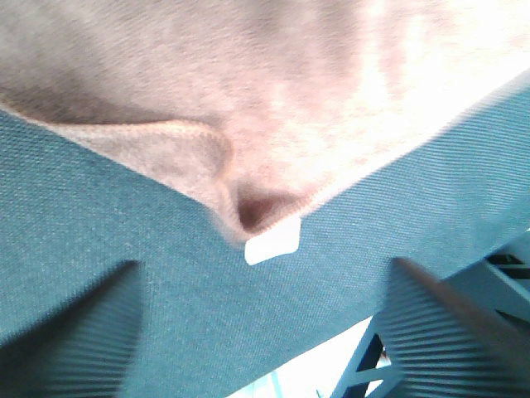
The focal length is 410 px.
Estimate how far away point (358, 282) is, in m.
0.25
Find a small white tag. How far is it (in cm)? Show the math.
Pixel: (280, 240)
Endpoints: (245, 249), (300, 232)
Size in pixels = sqrt((300 - 245)**2 + (249 - 232)**2) = 58 px
Actual size ~ 3.1 cm
Distance = focal length * actual size / size in pixels = 410 * 3.1 / 58 = 21.9 cm
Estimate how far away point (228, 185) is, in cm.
19.2
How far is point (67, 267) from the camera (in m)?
0.20
